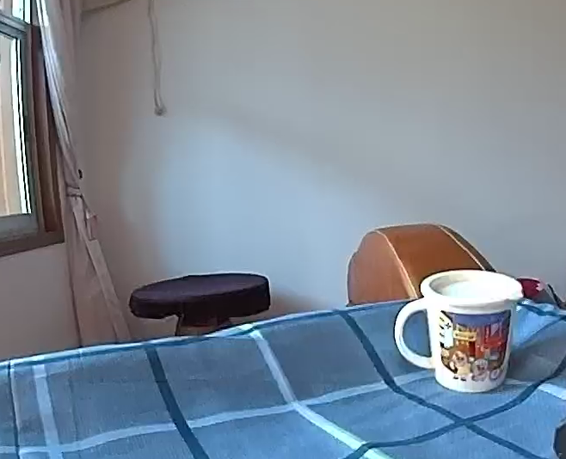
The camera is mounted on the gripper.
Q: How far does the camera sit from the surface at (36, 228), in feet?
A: 7.2
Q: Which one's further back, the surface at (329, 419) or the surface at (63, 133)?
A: surface at (63, 133)
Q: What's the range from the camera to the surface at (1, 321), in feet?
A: 5.8
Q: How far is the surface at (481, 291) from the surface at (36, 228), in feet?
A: 7.1
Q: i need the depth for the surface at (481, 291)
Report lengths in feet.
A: 1.6
